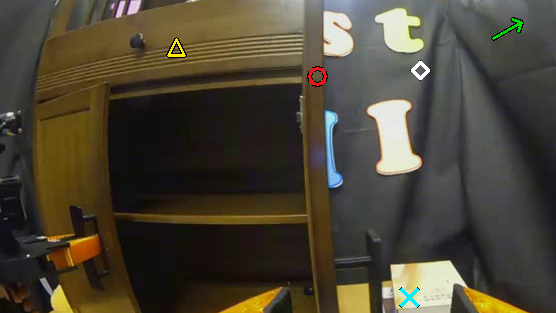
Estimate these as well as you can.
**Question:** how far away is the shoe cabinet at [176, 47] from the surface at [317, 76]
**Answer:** 37.0 cm.

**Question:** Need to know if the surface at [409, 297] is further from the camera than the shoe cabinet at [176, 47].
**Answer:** Yes.

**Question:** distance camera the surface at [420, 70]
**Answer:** 115.7 cm.

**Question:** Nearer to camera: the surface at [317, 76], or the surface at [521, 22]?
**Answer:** The surface at [317, 76].

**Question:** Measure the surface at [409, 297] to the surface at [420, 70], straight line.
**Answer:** 98.1 cm.

